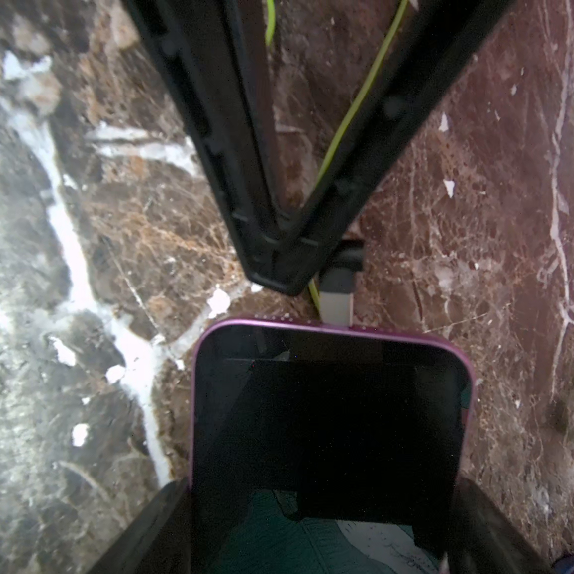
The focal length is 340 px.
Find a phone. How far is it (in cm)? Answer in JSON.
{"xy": [329, 421], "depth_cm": 8.6}
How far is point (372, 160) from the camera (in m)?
0.054
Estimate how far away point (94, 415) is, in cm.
10.6
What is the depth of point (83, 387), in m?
0.105
